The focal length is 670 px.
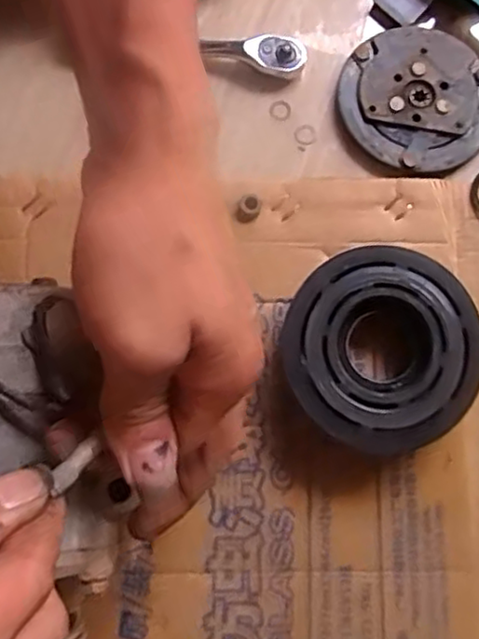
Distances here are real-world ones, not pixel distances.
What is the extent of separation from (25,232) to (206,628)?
0.230 metres

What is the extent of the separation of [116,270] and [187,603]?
0.212m

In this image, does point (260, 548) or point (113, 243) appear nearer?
point (113, 243)

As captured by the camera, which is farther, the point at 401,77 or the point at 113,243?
the point at 401,77

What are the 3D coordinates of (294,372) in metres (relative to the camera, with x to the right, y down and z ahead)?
(0.028, 0.025, 0.343)

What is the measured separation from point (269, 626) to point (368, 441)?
104 millimetres

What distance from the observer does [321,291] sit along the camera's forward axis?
13.66 inches

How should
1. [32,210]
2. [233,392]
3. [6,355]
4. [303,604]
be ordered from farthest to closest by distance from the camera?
1. [32,210]
2. [303,604]
3. [6,355]
4. [233,392]

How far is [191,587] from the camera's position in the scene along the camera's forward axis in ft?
1.199

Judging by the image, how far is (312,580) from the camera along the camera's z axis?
0.361 meters

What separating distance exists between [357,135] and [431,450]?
188 millimetres

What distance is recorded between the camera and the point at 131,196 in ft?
0.719

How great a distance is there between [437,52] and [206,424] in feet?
0.950

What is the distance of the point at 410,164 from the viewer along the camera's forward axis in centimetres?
39.2

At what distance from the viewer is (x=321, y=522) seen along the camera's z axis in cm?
36.5

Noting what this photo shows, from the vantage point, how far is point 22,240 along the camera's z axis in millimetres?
397

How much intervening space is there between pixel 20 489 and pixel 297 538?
0.173m

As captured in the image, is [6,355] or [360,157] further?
[360,157]

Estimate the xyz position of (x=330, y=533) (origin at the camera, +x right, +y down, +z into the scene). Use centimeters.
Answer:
(4.8, 10.7, 36.4)

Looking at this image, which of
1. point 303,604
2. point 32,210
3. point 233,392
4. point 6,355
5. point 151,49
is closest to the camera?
point 151,49

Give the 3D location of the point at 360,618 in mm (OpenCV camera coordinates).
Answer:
(61, 145, 356)

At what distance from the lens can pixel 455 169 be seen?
39.8cm

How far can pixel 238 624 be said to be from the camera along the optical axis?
36.0 cm
